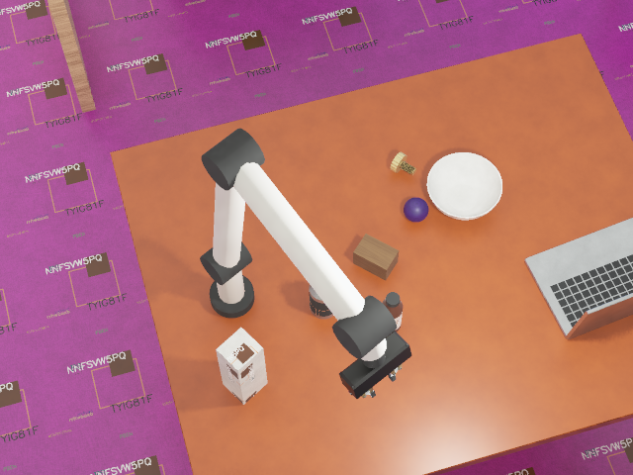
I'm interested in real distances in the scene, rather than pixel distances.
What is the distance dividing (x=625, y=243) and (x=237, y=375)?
0.94 m

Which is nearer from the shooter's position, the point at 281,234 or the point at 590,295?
the point at 281,234

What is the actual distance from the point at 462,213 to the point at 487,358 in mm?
354

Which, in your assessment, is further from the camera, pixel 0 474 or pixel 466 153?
pixel 0 474

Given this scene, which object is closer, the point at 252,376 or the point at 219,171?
the point at 219,171

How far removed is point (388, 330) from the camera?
2155 millimetres

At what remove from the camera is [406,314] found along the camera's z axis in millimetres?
2821

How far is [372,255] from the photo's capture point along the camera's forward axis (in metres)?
2.83

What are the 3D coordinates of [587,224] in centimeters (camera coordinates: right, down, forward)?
(61.2, -3.0, 291.9)

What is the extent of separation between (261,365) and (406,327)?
0.36m

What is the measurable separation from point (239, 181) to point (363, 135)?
0.90m

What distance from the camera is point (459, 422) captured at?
8.879ft

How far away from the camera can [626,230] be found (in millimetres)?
2897

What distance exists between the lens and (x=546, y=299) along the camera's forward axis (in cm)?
282.1

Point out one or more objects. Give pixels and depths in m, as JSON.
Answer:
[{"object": "box", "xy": [242, 365], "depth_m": 2.560}, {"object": "bowl", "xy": [464, 185], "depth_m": 2.964}]

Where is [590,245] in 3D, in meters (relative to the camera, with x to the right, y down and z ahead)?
(0.613, 0.019, 2.880)

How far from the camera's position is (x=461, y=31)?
4029 millimetres

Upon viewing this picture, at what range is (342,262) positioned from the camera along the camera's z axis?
2.88m
